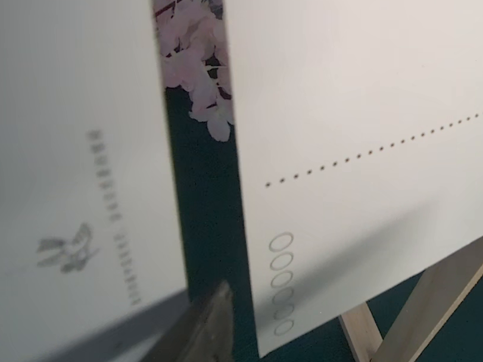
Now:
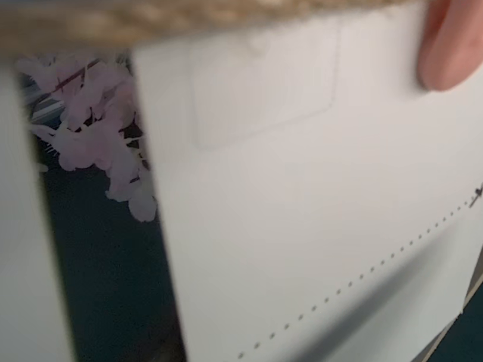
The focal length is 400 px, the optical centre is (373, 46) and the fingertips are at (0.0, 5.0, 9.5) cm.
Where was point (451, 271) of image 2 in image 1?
[479, 181]
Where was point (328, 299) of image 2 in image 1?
[360, 156]
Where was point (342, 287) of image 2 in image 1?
[373, 149]
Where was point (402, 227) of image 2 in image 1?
[438, 105]
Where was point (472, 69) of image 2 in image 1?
out of view
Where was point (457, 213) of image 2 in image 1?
out of view
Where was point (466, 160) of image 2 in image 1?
out of view
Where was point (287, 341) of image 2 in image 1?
[321, 186]
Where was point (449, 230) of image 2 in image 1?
[480, 131]
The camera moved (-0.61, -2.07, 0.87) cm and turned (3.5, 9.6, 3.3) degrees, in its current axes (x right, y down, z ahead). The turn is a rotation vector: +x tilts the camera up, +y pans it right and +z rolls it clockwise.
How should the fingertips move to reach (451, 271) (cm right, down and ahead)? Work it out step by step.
In image 1: (479, 181)
Lens distortion: small
With the camera's turn undone = (479, 181) rotated by (-3.5, -9.6, -3.3) degrees = (419, 200)
Shift in y = 200 - 271 = -71 px
Pixels from centre = 200 - 46 = 154 px
Depth = (focal length * move down - pixels from centre * move ahead) / shift = (400 * (-2.07) - 154 * 0.87) / (-71) = (-828 - 133.98) / (-71) = -961.98 / (-71) = 13.5 cm
Right of the camera ≈ 2.6 cm
Down from the camera ≈ 7.1 cm
From the fingertips = (right, down, depth) - fingertips = (2.6, 7.1, 13.5) - (0.0, 5.0, 9.5) = (2.6, 2.1, 4.0) cm
If I closed now, would that point be between the fingertips? no
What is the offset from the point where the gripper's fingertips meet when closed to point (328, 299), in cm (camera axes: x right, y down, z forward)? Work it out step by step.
In image 1: (360, 156)
Lens distortion: small
With the camera's turn undone = (360, 156) rotated by (-3.5, -9.6, -3.3) degrees = (298, 188)
Shift in y = 188 - 299 = -111 px
Pixels from centre = 188 - 46 = 142 px
Depth = (focal length * move down - pixels from centre * move ahead) / shift = (400 * (-2.07) - 142 * 0.87) / (-111) = (-828 - 123.54) / (-111) = -951.54 / (-111) = 8.6 cm
Right of the camera ≈ -1.0 cm
Down from the camera ≈ 5.1 cm
From the fingertips = (right, down, depth) - fingertips = (-1.0, 5.1, 8.6) - (0.0, 5.0, 9.5) = (-1.0, 0.1, -0.9) cm
If I closed now, would that point be between the fingertips? yes
